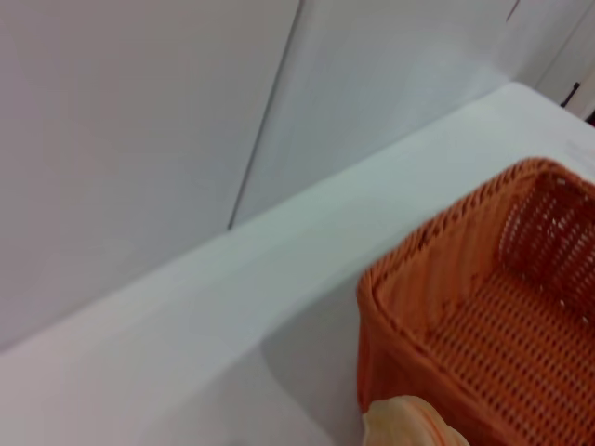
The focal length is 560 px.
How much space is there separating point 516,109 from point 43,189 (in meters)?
0.71

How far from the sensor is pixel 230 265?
0.45 metres

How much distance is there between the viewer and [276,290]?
44.3 cm

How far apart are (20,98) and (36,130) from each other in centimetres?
2.1

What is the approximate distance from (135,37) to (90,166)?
0.249 feet

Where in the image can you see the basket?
[483, 317]

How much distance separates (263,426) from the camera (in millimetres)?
365

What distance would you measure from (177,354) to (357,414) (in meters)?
0.13

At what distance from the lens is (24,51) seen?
232 mm

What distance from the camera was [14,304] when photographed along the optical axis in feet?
1.10

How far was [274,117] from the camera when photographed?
0.41 metres

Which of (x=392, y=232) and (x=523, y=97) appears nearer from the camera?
(x=392, y=232)

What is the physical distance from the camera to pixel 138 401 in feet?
1.19

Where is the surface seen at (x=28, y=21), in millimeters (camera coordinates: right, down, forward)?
(-104, -80, 225)

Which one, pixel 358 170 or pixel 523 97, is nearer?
pixel 358 170

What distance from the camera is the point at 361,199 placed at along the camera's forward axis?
55.1cm

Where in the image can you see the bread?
[409,426]

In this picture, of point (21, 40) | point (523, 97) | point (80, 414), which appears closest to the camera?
point (21, 40)

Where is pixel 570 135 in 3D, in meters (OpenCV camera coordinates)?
(0.397, -0.129, 0.815)
